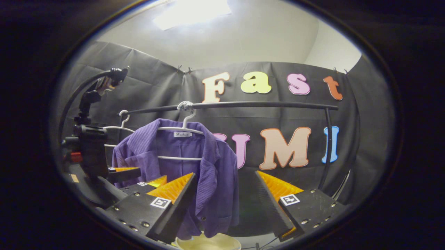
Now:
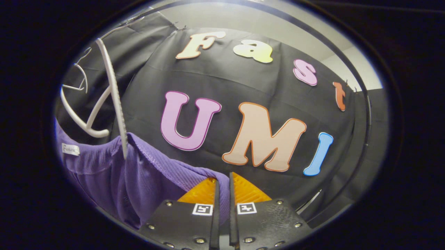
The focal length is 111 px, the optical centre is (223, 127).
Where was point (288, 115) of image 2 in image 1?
[294, 126]
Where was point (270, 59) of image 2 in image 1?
[269, 87]
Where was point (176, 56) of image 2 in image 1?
[202, 104]
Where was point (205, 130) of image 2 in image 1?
[244, 154]
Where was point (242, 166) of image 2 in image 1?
[274, 169]
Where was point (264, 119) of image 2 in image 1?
[278, 136]
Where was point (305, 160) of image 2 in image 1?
[320, 153]
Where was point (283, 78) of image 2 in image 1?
[283, 99]
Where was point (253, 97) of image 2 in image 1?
[267, 123]
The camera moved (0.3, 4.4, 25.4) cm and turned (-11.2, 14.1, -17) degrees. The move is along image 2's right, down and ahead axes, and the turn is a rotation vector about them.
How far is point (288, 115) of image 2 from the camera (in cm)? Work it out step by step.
In image 1: (294, 126)
Lens distortion: too large to triangulate
Depth by eye ≈ 42.9 cm
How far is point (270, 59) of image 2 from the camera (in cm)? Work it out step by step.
In image 1: (269, 87)
Lens distortion: too large to triangulate
Depth by eye ≈ 46.6 cm
